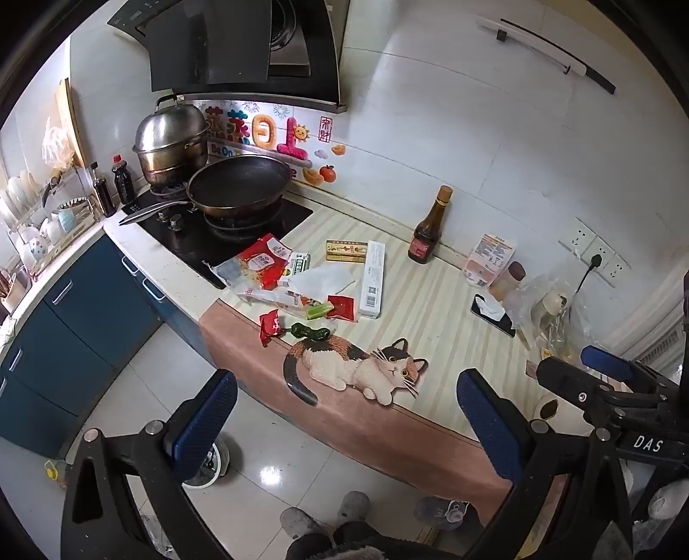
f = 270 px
### What's the distance from my viewpoint to the bench at 452,301?
[A] 66.4 centimeters
[B] 143.5 centimeters
[A] 66.4 centimeters

### Estimate how far from the lens the long white box at 371,280 is.
[A] 41.6 centimeters
[B] 90.6 centimeters
[C] 28.2 centimeters
[D] 61.4 centimeters
[D] 61.4 centimeters

### Estimate how far the long white box at 371,280 lies from the spot at pixel 230,239 in the physical scene.
[A] 41.0 centimeters
[B] 19.0 centimeters
[A] 41.0 centimeters

### What's the camera's distance to the spot at pixel 484,286?
[A] 44.5 centimeters
[B] 69.7 centimeters
[B] 69.7 centimeters

### Measure the spot at pixel 381,471 to the bench at 452,301, straight line.
[A] 11.5 centimeters
[B] 5.5 centimeters
[C] 24.1 centimeters
[D] 50.7 centimeters
[D] 50.7 centimeters

